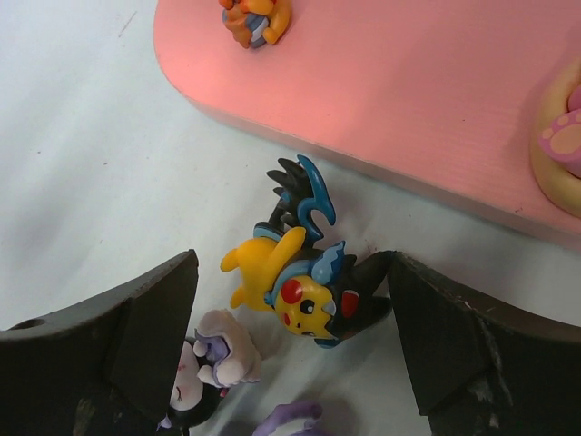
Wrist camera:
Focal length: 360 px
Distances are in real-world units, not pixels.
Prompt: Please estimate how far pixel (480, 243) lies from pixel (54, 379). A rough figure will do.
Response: 14 centimetres

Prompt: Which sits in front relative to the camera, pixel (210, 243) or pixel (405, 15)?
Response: Pixel (405, 15)

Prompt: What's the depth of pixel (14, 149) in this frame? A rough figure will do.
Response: 28 centimetres

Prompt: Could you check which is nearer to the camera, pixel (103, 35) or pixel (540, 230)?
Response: Pixel (540, 230)

